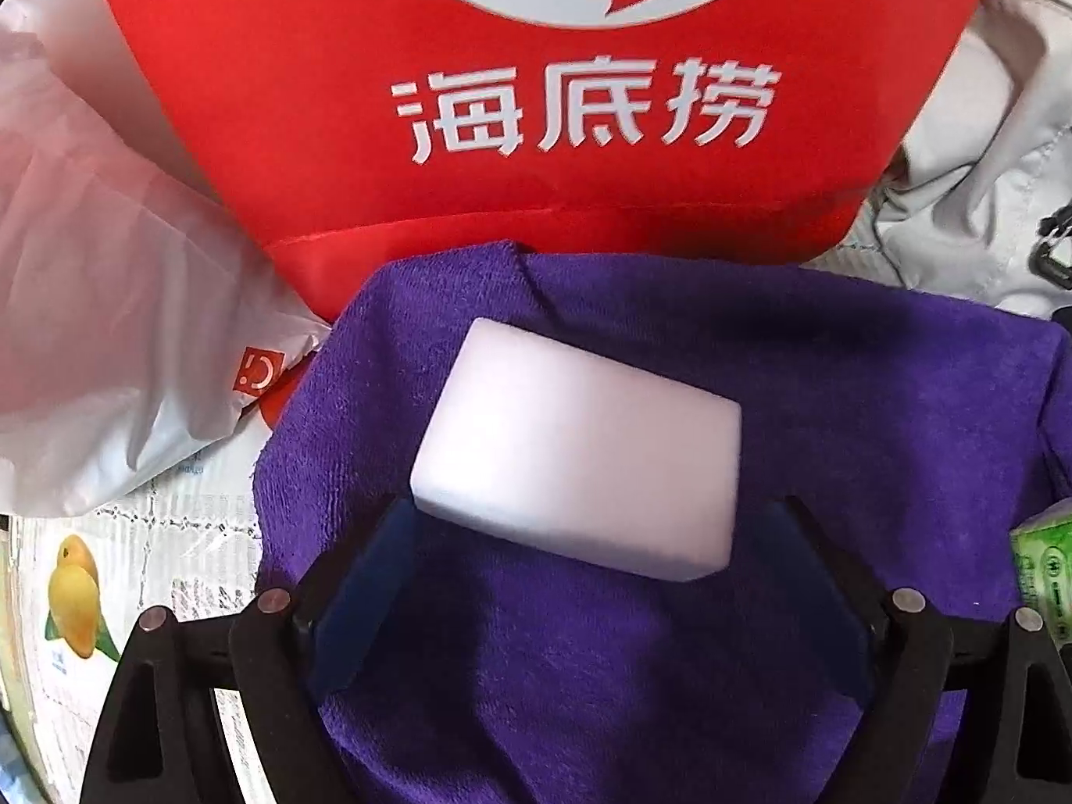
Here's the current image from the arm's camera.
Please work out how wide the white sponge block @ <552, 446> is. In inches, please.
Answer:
Approximately 2.1 inches
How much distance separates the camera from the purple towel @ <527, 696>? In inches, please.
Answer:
Approximately 4.8 inches
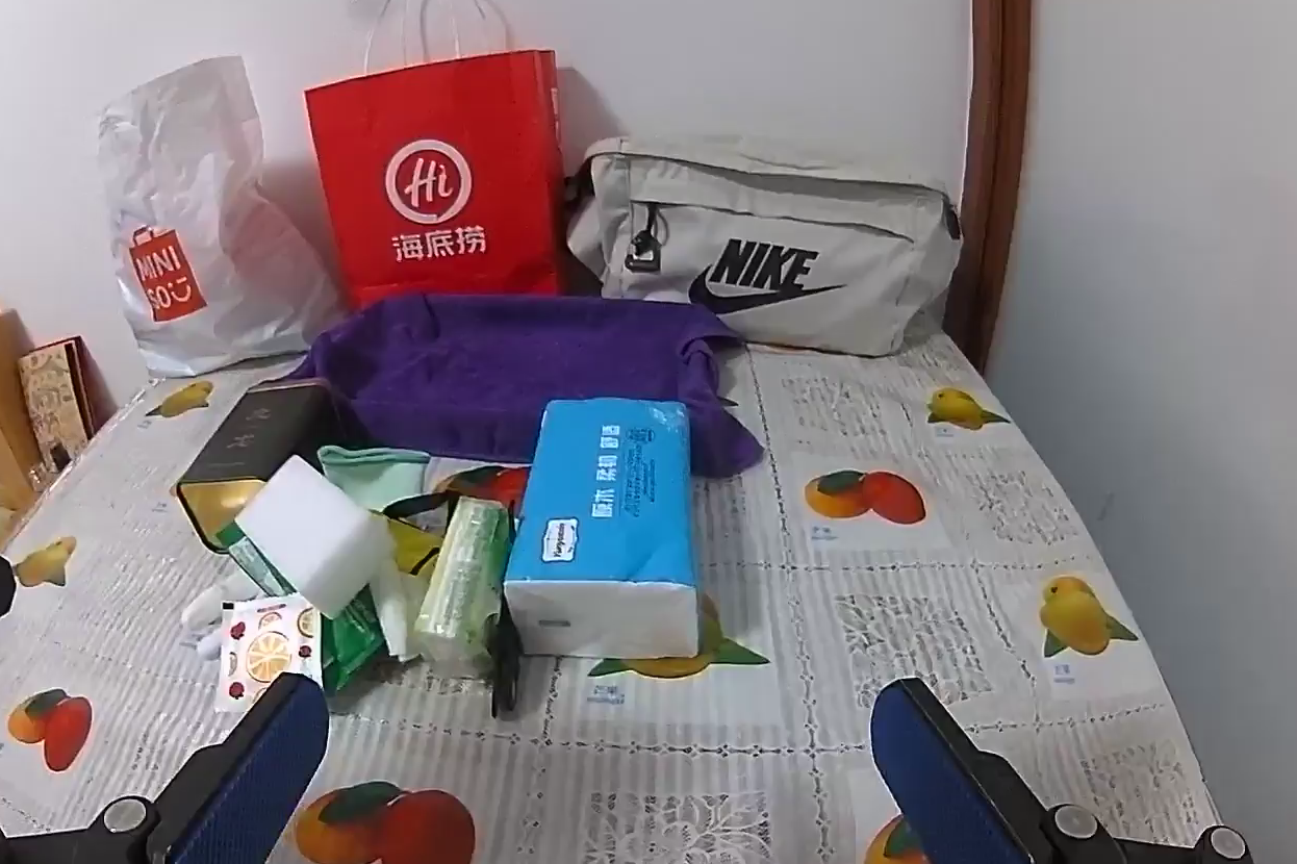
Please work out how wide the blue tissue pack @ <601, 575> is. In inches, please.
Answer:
Approximately 3.3 inches
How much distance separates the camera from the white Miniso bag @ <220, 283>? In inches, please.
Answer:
Approximately 20.4 inches
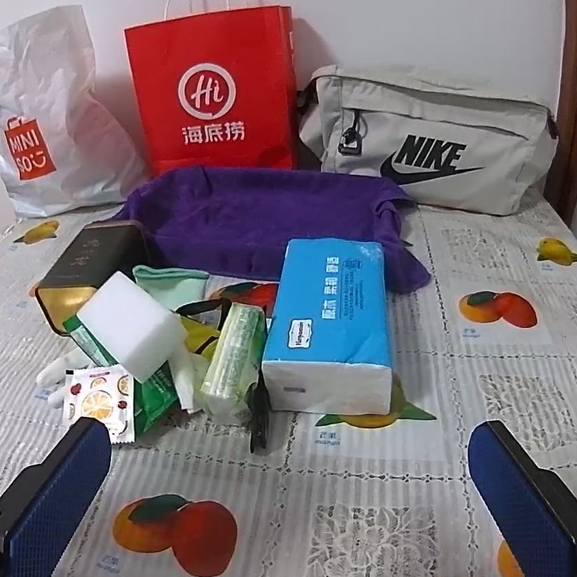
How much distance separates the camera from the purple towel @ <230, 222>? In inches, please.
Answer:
Approximately 21.1 inches
